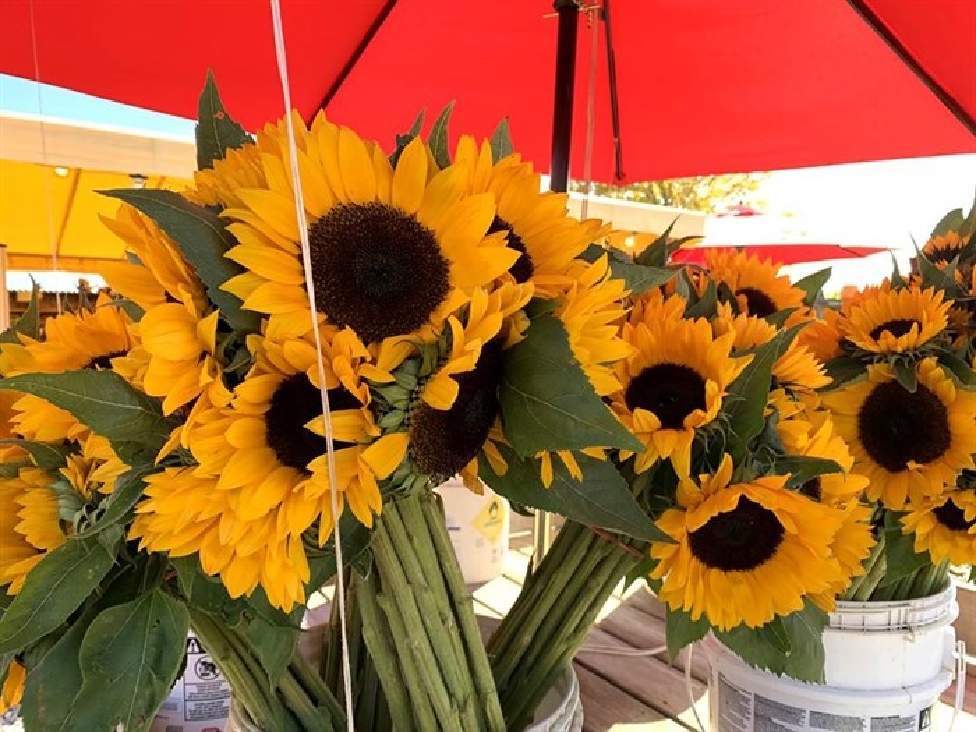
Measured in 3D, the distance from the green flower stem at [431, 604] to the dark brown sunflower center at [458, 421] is 0.156 metres.
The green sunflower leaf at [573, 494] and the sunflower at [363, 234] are 0.188 metres apart.
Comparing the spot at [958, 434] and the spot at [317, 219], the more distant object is the spot at [958, 434].
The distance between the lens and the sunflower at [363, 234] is 0.538 metres.
